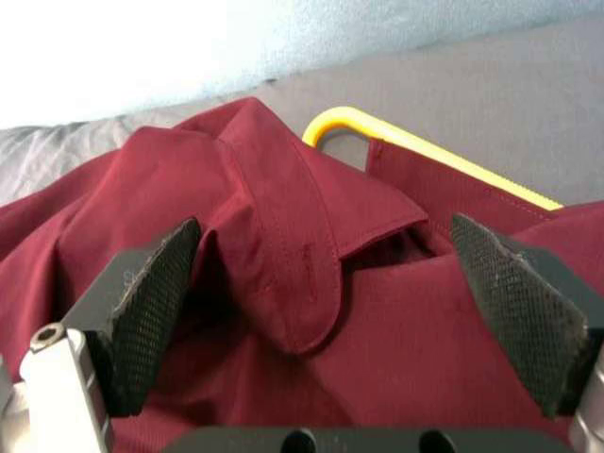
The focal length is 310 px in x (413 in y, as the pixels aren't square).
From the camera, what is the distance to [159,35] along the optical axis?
38.8 cm

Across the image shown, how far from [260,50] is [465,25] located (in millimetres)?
219

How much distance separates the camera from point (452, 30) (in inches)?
11.86

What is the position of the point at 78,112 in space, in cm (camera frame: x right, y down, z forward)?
(-37.7, -14.8, 51.9)

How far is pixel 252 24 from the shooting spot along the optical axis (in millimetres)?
347

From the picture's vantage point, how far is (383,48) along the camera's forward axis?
12.94 inches

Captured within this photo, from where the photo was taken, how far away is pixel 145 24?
383 millimetres

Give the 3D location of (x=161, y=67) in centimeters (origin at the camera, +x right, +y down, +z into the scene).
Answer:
(-18.9, -16.5, 41.7)

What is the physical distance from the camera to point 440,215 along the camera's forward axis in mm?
150

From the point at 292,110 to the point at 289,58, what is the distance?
7.7cm

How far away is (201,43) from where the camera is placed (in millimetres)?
379

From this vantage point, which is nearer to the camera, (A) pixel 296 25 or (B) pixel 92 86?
(A) pixel 296 25

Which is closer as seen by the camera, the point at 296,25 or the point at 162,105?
the point at 296,25

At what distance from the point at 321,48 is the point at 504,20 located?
6.99 inches

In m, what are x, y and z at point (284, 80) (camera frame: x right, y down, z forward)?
(-0.017, -0.129, 0.359)

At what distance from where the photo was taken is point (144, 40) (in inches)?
15.66

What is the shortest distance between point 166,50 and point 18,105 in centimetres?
35.3

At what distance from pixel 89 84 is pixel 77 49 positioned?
4.6cm

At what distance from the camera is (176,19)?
0.368 meters

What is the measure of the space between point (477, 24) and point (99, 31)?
45.9 cm
